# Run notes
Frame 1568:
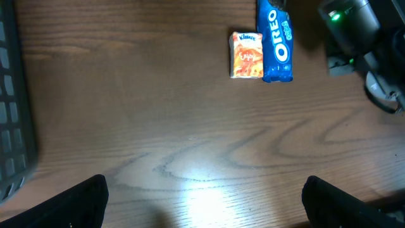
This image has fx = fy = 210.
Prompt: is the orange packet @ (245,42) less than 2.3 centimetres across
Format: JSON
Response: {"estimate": false}

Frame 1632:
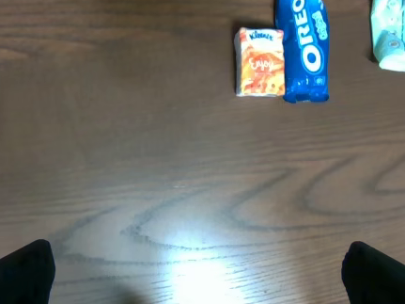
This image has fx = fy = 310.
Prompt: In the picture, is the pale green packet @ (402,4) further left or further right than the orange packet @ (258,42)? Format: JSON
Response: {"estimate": "right"}

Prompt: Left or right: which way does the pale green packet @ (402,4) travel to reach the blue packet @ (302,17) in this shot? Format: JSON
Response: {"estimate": "left"}

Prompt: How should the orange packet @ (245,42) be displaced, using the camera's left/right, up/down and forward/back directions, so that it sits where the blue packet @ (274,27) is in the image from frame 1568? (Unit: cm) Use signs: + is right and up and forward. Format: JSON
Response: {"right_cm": 5.0, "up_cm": 2.5, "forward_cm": 0.2}

